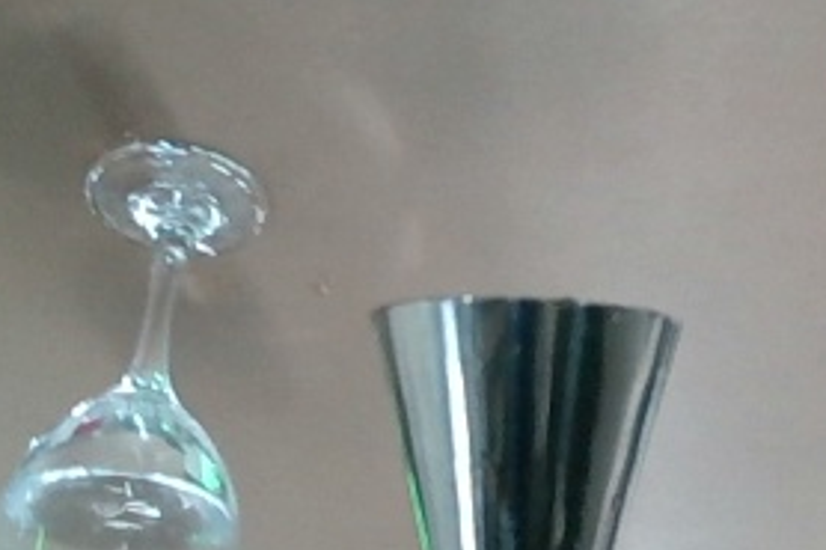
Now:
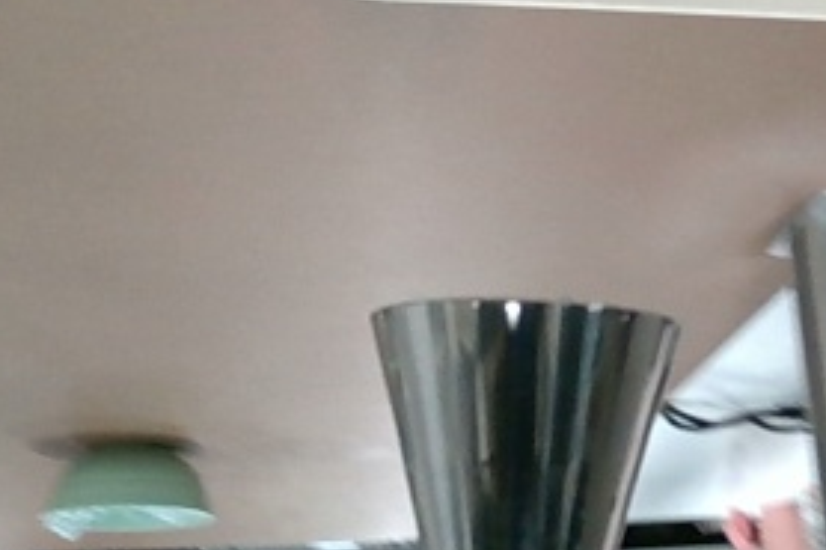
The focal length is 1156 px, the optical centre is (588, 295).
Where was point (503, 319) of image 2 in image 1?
moved
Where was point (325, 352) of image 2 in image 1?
[774, 422]
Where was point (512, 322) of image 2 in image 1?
moved
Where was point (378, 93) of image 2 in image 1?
out of view
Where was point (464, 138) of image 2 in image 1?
out of view
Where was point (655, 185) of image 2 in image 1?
out of view
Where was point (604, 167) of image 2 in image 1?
out of view
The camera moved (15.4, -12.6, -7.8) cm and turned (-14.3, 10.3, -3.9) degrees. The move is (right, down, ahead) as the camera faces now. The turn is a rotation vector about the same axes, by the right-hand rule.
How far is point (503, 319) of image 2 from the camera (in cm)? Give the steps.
Same point in image 1: it moved, so can't triangulate
Depth by eye ≈ 13.1 cm
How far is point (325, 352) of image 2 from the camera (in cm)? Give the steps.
Same point in image 1: (774, 422)
Lens distortion: small
With the camera's turn undone = (774, 422) rotated by (14.3, -10.3, 3.9) degrees = (565, 137)
Disparity in x = 565 - 325 = 240 px
Pixels from centre = 565 - 588 = -23 px
Depth = (focal length × move right - pixels from centre × move ahead) / disparity = (1156 × 15.4 - (-23) × (-7.8)) / 240 = (17802.4 - 179.4) / 240 = 17623 / 240 = 73.4 cm
